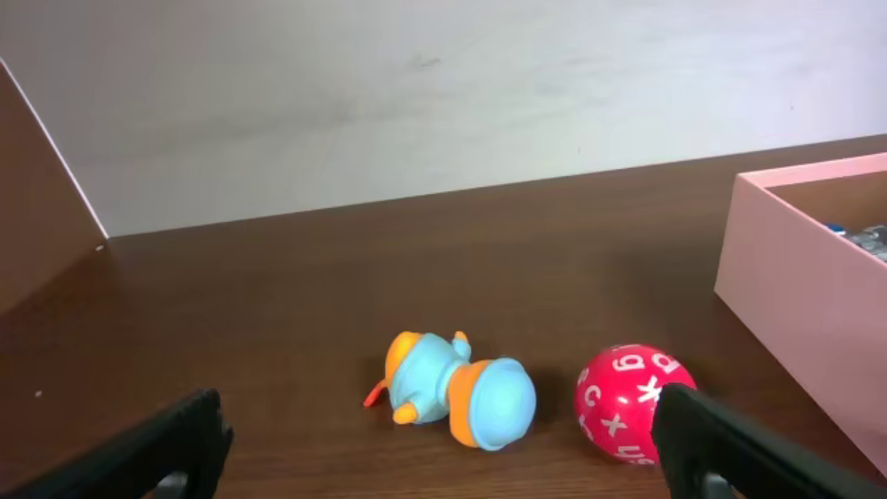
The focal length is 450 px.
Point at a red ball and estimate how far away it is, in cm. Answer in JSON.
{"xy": [624, 379], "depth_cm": 23.3}
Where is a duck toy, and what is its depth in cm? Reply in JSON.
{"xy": [481, 392], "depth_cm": 25.5}
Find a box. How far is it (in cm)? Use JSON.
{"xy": [801, 282], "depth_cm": 26.0}
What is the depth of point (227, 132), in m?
0.591
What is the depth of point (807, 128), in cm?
57.4
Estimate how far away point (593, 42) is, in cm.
53.0
